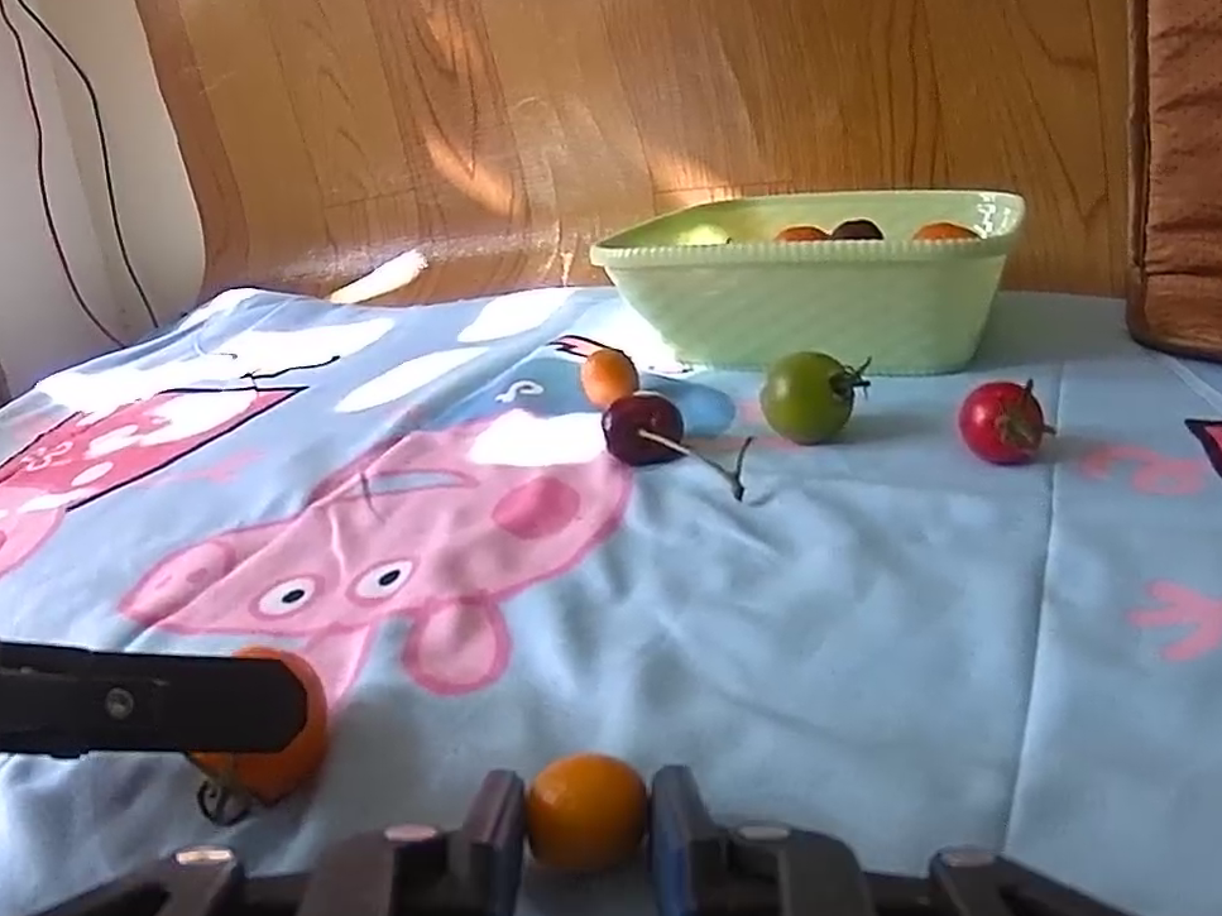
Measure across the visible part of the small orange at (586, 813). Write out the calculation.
Actual size: about 1.9 cm
Edges: (586, 754), (586, 872)
Size in pixels = 872 - 754 = 118 px
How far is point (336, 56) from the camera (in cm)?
58.0
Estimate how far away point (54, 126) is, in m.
0.71
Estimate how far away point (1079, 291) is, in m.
0.44
